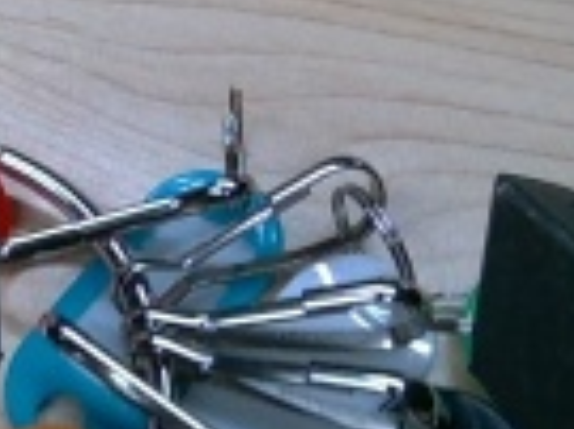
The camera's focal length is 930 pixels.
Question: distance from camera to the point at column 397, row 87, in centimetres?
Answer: 14.8cm

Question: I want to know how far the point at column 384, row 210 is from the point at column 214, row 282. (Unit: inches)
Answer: 1.1in

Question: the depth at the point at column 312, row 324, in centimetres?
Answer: 11.7cm

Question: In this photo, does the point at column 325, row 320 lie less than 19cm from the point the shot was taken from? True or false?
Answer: True

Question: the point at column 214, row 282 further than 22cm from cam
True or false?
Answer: False

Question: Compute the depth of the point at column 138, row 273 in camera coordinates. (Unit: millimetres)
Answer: 121mm

